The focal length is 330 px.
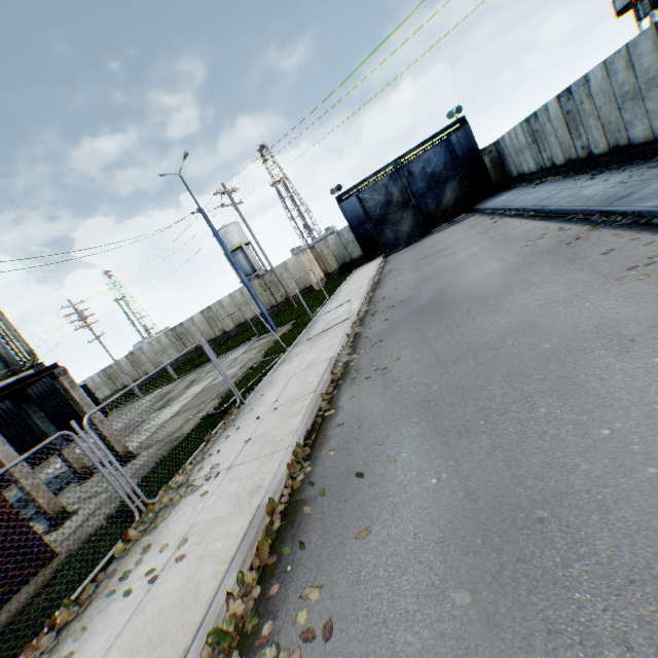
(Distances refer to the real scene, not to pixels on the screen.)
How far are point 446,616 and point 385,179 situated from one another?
28242 mm

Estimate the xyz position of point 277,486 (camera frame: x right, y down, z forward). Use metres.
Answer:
(-0.77, 2.33, 4.87)

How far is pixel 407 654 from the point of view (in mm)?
2373

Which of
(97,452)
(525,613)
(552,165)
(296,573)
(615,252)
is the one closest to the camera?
(525,613)

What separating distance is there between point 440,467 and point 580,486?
133cm

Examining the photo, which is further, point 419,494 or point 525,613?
point 419,494

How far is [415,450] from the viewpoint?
426 cm

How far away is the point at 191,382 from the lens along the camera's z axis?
1847 centimetres

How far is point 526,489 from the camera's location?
302 centimetres

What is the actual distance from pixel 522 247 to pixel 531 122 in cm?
1206

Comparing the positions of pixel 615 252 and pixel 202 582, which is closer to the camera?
pixel 202 582

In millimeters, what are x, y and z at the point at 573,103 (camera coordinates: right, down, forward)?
(9712, -8976, 13086)

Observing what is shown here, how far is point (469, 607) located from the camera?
244cm

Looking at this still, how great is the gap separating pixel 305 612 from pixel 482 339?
16.0 feet

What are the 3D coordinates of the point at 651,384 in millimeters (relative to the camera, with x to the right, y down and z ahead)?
(3276, 559, 3344)

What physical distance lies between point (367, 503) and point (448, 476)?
1.00 meters

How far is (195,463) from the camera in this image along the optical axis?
23.8 feet

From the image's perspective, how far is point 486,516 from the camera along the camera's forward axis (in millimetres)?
2986

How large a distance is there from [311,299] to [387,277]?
6306 millimetres

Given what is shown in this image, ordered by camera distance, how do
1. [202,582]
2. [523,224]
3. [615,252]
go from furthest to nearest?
[523,224]
[615,252]
[202,582]

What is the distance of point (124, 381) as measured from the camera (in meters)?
35.7

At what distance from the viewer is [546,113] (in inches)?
604

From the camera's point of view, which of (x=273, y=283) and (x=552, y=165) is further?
(x=273, y=283)
